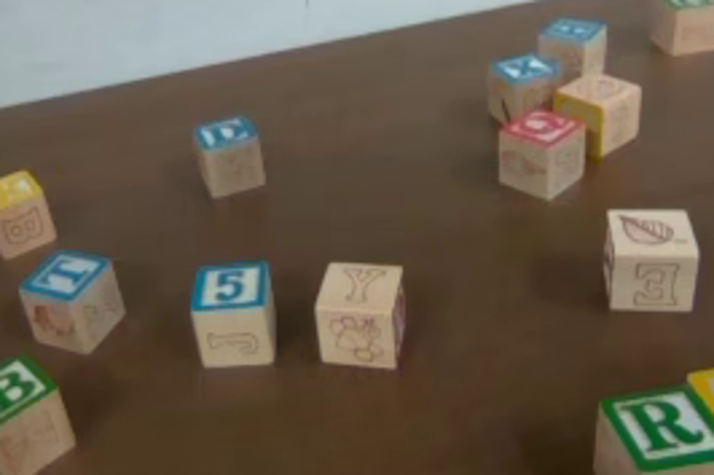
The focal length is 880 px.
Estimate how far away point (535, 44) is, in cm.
57.6
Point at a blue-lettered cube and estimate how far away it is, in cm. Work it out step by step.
Pixel: (68, 293)
Opposite edges: (22, 303), (122, 303)
Size in the image = 122 − 22 = 100 px
True size ≈ 4.3 cm
Distance = focal length × true size / size in the image = 880 × 4.3 / 100 = 37.8 cm
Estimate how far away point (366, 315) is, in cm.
32.8
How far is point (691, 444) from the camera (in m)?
0.256
